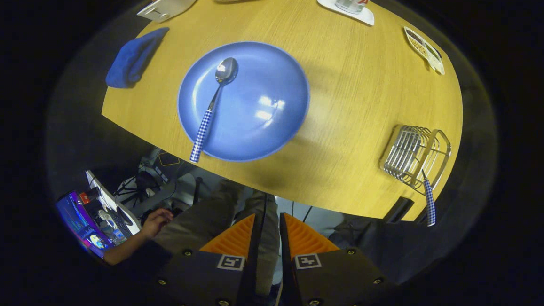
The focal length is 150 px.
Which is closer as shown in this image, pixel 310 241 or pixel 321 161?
pixel 310 241

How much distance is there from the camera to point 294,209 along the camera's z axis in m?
1.142

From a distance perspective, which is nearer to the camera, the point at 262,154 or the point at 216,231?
the point at 262,154

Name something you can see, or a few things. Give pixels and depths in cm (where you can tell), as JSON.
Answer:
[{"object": "white box", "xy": [171, 1]}, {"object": "blue cloth", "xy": [133, 57]}, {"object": "wire cutlery holder", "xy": [413, 156]}, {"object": "blue plate", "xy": [258, 120], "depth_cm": 22.0}, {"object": "spoon", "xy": [211, 111]}, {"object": "round wooden table", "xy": [352, 88], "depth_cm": 20.2}]

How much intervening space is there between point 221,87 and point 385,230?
1495mm

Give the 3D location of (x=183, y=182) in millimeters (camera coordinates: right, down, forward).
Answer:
(-700, 261, 1053)

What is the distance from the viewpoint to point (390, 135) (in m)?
0.214

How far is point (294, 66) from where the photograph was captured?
0.181m

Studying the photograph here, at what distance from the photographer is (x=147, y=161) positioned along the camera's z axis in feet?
3.377

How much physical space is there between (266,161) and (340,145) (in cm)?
12.1

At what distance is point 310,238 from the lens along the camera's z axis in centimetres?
9.3

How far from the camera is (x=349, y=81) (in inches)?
7.87

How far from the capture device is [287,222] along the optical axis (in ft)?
0.387

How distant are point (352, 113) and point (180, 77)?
1.010ft

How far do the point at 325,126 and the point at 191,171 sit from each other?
1.073 meters

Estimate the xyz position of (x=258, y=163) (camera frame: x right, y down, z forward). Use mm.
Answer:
(-21, 19, 242)

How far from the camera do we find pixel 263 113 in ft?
0.712

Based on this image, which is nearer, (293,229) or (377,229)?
(293,229)
